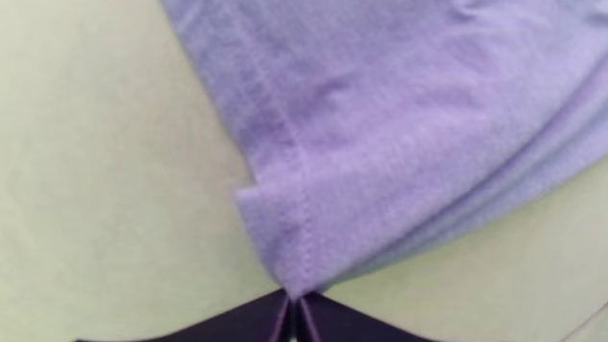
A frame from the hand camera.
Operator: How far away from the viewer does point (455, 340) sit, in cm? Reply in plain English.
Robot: Roughly 18.2 cm from the viewpoint.
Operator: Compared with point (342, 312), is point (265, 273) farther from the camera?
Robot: Yes
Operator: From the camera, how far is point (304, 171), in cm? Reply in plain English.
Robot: 12.3 cm or so.
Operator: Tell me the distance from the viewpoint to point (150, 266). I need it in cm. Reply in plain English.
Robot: It's roughly 13.3 cm from the lens.
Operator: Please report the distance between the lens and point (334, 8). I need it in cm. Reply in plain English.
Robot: It's about 10.8 cm away.
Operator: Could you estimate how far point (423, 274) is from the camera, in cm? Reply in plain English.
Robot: I'd say 15.5 cm.
